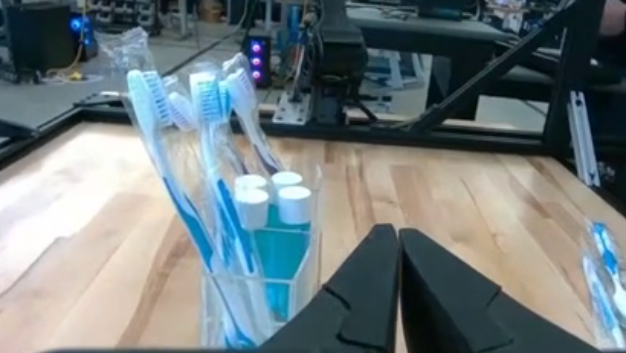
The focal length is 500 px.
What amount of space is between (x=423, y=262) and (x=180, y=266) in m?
0.354

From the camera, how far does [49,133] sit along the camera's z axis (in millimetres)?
663

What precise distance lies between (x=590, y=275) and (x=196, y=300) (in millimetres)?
339

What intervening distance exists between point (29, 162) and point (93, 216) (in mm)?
165

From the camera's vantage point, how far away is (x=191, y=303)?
1.214 feet

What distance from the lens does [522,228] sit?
20.07 inches

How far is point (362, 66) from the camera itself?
72.0cm

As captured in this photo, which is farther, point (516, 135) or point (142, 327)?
point (516, 135)

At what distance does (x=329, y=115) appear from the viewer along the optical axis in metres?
0.753

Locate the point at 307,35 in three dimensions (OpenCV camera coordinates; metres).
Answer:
(-0.007, -0.199, 0.698)

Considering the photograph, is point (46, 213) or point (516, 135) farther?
point (516, 135)

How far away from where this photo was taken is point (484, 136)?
29.80 inches

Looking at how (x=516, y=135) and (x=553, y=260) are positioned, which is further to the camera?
(x=516, y=135)

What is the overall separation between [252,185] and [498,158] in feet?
1.656

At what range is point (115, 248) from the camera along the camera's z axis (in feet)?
1.413

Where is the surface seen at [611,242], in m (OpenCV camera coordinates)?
(0.307, 0.068, 0.486)

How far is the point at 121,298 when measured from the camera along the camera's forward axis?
1.212 feet

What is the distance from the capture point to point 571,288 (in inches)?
16.22

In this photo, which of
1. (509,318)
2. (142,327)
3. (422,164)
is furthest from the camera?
(422,164)

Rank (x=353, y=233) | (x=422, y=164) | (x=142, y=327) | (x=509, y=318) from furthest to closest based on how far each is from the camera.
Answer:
(x=422, y=164) > (x=353, y=233) > (x=142, y=327) > (x=509, y=318)

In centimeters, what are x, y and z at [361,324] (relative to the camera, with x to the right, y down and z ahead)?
(0.6, 1.9, 6.4)

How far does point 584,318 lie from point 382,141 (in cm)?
41.7
